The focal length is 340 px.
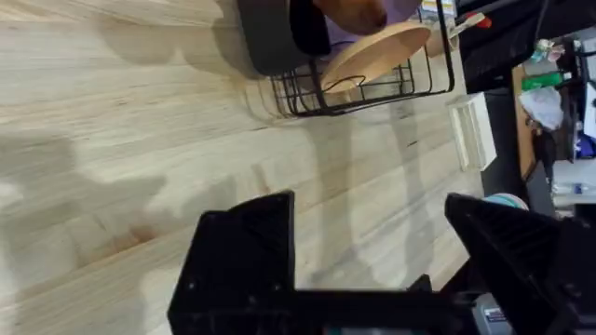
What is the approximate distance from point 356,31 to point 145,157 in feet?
0.826

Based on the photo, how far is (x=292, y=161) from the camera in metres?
0.509

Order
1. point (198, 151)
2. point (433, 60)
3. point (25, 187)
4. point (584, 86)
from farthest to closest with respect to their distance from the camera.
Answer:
point (584, 86)
point (433, 60)
point (198, 151)
point (25, 187)

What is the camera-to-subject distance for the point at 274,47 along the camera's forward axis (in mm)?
381

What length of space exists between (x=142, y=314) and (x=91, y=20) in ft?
1.009

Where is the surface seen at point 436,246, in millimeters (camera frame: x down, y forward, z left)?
(175, 789, -328)

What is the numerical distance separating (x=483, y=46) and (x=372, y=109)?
1.591 m

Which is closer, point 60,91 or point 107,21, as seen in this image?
point 60,91

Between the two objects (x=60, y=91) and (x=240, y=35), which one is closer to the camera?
(x=60, y=91)

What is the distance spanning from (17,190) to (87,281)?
0.103m

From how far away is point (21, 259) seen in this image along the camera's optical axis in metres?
0.294

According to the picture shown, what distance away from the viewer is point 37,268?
30.1 cm

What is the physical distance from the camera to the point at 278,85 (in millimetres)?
501

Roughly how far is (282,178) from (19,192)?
0.980ft

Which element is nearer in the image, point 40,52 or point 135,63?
point 40,52

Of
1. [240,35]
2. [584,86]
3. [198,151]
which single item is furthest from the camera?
[584,86]

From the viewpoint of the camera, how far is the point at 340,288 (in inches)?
22.13

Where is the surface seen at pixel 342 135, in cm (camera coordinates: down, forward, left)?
(-6.2, 58.9, -8.2)

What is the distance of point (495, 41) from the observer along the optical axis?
180.7cm

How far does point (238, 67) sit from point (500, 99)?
1.743m

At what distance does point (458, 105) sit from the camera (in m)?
0.867

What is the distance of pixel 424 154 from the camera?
0.777 m

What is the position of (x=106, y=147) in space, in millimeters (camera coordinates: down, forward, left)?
(-24, 344, 192)
